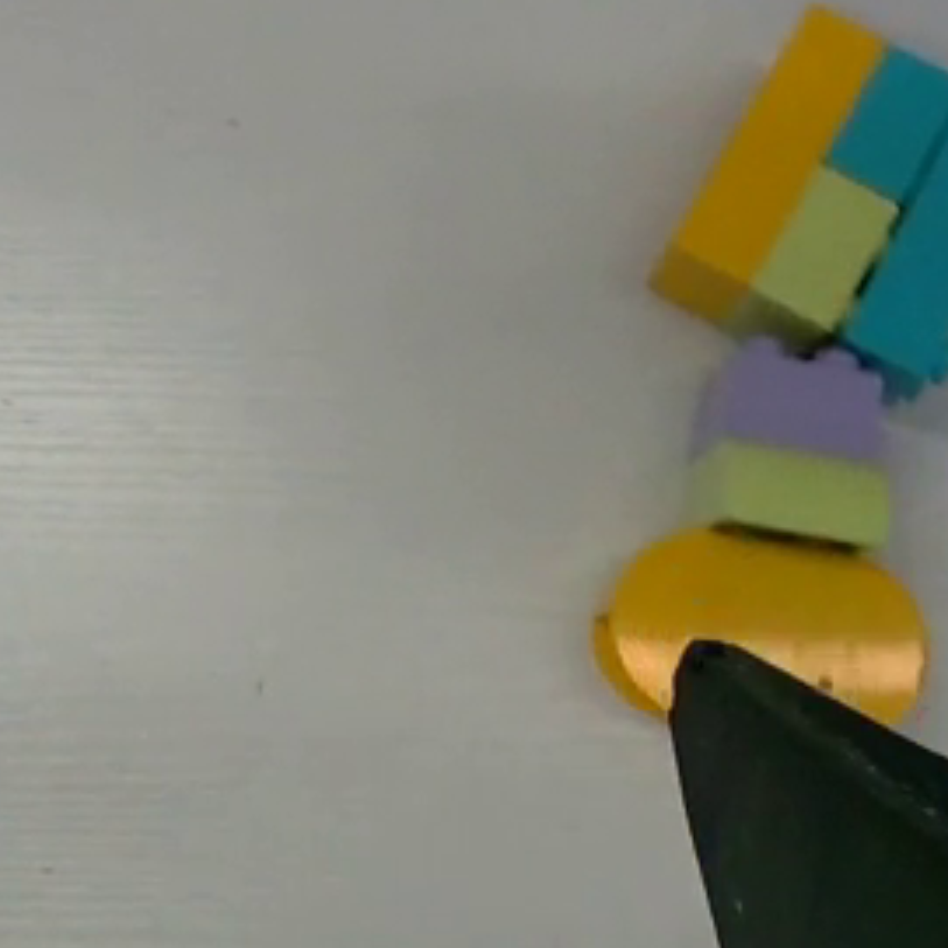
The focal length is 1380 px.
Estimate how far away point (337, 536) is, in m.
0.315
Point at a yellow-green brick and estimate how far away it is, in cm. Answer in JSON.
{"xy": [834, 239], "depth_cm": 28.6}
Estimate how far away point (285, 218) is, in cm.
32.9
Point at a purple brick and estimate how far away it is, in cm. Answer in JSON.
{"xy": [785, 400], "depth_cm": 28.0}
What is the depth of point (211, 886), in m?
0.304
